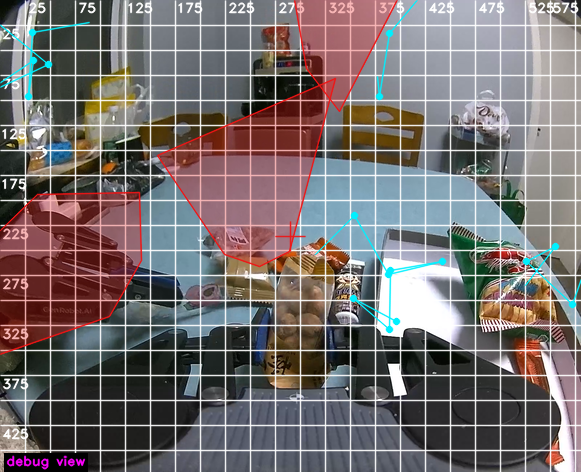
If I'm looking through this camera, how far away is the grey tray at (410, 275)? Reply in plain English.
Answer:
Estimated at 263 millimetres.
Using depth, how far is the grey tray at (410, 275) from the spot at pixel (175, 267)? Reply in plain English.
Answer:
~268 millimetres
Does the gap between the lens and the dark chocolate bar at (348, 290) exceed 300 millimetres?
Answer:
no
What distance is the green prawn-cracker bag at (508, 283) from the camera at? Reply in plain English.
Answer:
Approximately 157 millimetres.
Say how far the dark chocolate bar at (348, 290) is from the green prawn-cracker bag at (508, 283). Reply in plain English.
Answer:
136 millimetres or so.
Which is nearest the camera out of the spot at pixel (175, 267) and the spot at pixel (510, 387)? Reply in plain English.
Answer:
The spot at pixel (510, 387) is nearer the lens.
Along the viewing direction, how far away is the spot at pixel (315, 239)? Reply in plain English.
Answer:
I'd estimate 344 millimetres.
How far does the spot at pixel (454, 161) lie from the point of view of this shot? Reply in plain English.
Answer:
I'd estimate 1201 millimetres.
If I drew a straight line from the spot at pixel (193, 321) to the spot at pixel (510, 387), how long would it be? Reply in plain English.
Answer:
Roughly 239 millimetres.
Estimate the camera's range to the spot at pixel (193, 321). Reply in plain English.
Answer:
Estimated at 230 millimetres.
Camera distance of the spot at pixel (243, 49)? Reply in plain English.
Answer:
The depth is 1241 millimetres.
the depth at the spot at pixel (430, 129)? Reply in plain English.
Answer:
I'd estimate 1241 millimetres.
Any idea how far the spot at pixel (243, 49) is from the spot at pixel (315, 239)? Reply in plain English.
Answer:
The distance is about 1510 millimetres.
